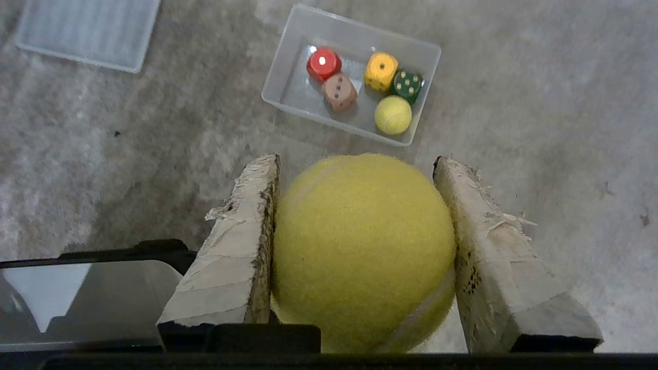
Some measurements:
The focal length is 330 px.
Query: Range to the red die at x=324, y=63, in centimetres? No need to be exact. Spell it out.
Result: fifty-seven centimetres
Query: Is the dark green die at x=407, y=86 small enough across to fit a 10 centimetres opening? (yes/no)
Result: yes
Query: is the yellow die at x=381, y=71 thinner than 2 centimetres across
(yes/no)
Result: no
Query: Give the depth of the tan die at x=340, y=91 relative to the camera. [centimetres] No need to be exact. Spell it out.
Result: fifty-seven centimetres
